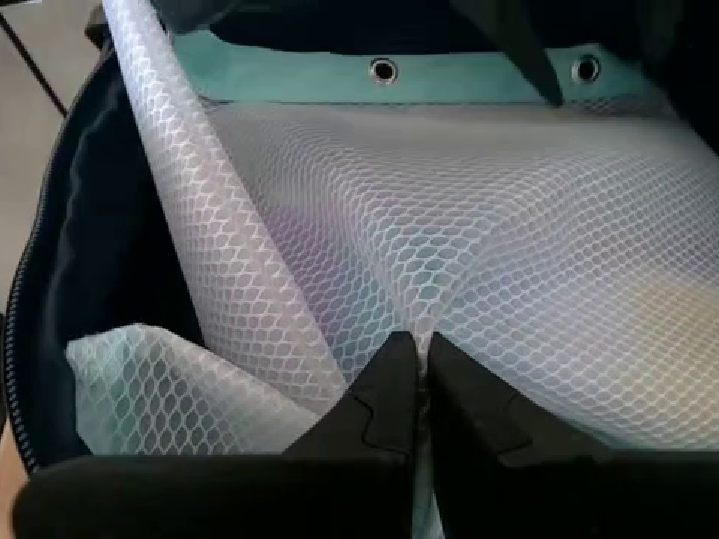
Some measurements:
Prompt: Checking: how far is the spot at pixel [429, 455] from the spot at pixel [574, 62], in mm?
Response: Roughly 212 millimetres.

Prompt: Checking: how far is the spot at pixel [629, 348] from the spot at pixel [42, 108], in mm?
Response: Roughly 2115 millimetres.

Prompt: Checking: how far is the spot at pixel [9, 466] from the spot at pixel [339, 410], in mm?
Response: Roughly 314 millimetres.

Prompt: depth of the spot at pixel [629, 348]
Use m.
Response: Roughly 0.145 metres.

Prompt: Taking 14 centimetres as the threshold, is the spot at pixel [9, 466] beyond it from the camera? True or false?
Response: True.

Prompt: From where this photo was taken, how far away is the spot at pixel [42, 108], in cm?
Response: Roughly 176.7 centimetres.

